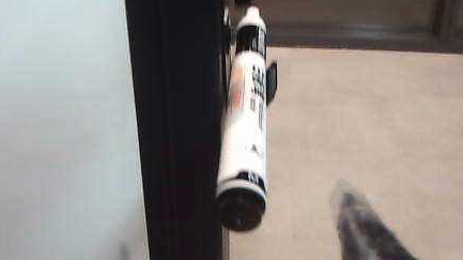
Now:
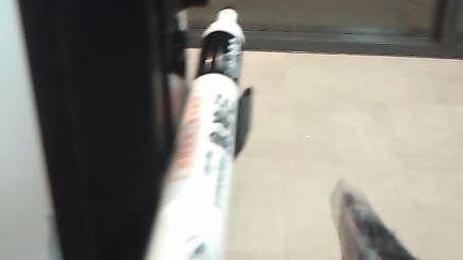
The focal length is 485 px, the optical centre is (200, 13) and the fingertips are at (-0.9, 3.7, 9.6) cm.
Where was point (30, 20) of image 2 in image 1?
[137, 18]
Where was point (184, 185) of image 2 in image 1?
[239, 116]
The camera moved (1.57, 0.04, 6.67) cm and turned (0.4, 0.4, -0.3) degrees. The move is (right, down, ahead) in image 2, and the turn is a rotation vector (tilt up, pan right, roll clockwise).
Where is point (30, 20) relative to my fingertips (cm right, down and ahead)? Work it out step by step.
Match in image 1: (137, 18)
Lens distortion: small
Without the rotation = (137, 18) rotated by (-0.4, -0.4, 0.3) degrees = (134, 21)
Shift in x = 134 - 30 = 104 px
Pixels from centre = 134 - 200 = -66 px
Depth = (focal length * move right - pixels from centre * move ahead) / shift = (485 * 1.57 - (-66) * 6.67) / 104 = (761.45 - (-440.22)) / 104 = 1201.67 / 104 = 11.6 cm
Right of the camera = (x - centre x) * depth / focal length = (30 - 200) * 11.6 / 485 = -4.1 cm
Down from the camera = (y - centre y) * depth / focal length = (20 - 13) * 11.6 / 485 = 0.2 cm
Offset = (right, down, depth) - fingertips = (-4.1, 0.2, 11.6) - (-0.9, 3.7, 9.6) = (-3.2, -3.5, 2.0) cm
Between the fingers? no
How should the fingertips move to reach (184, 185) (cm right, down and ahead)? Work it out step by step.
Match in image 1: (239, 116)
Lens distortion: small
Without the rotation = (239, 116) rotated by (-0.4, -0.4, 0.3) degrees = (235, 120)
Shift in y = 120 - 185 = -65 px
Pixels from centre = 120 - 13 = 107 px
Depth = (focal length * move down - pixels from centre * move ahead) / shift = (485 * 0.04 - 107 * 6.67) / (-65) = (19.4 - 713.69) / (-65) = -694.29 / (-65) = 10.7 cm
Right of the camera = (x - centre x) * depth / focal length = (184 - 200) * 10.7 / 485 = -0.4 cm
Down from the camera = (y - centre y) * depth / focal length = (185 - 13) * 10.7 / 485 = 3.8 cm
Offset = (right, down, depth) - fingertips = (-0.4, 3.8, 10.7) - (-0.9, 3.7, 9.6) = (0.5, 0.1, 1.1) cm
Between the fingers? maybe
